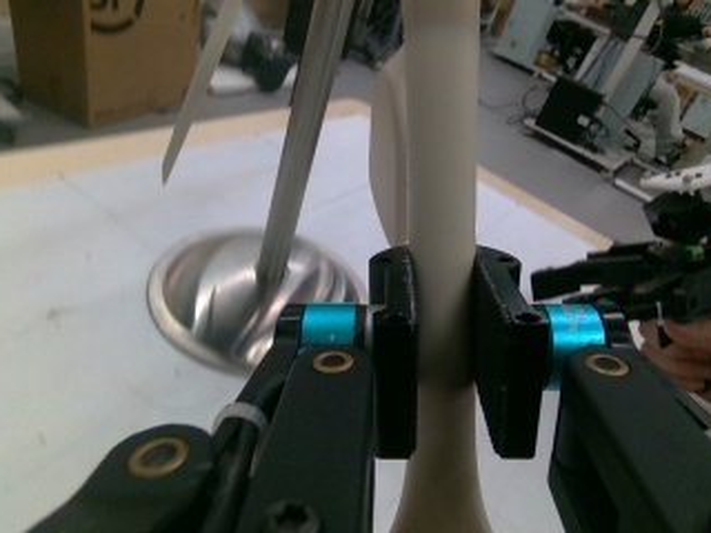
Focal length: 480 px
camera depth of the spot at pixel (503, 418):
7.6 cm
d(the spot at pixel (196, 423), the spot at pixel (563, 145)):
300.3 cm
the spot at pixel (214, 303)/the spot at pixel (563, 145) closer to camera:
the spot at pixel (214, 303)
